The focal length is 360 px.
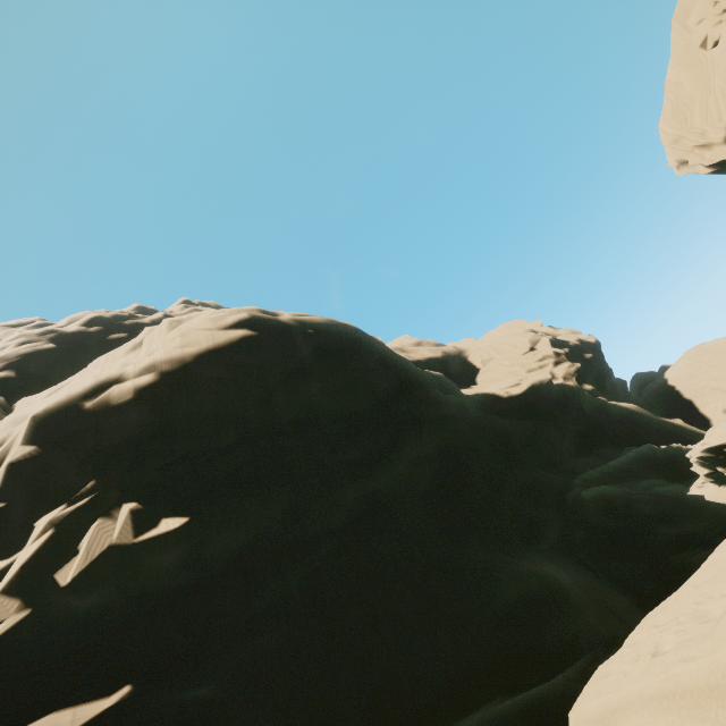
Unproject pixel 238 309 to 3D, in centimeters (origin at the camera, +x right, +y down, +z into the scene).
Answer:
(-1079, -468, 3153)

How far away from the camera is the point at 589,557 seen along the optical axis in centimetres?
2547

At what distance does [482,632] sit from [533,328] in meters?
65.8

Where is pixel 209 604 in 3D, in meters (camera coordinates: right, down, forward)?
(-6.81, 10.68, 16.08)

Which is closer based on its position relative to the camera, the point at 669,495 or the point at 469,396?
the point at 669,495

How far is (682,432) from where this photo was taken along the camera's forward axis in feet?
137

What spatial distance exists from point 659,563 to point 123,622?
2981 cm

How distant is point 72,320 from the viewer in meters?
46.9

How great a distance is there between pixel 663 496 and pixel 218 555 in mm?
27243

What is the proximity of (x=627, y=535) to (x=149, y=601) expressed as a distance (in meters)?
28.2

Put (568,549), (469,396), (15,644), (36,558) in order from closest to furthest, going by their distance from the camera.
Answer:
(15,644) < (36,558) < (568,549) < (469,396)

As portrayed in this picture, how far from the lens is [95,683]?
1455cm

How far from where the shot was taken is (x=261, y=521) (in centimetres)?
1962

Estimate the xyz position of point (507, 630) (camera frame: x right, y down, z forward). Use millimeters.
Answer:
(7054, 13028, 17703)

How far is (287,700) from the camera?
599 inches

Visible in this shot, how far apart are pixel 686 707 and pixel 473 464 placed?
1085 inches

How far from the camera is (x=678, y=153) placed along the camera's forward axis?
28.5 meters

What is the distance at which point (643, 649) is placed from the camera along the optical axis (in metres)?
5.79

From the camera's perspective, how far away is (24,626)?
15445 millimetres

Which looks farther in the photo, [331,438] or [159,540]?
[331,438]

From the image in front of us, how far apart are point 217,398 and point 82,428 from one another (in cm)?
729

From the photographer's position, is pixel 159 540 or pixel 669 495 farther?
pixel 669 495

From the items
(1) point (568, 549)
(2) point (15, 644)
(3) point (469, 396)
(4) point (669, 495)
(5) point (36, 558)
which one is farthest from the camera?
(3) point (469, 396)
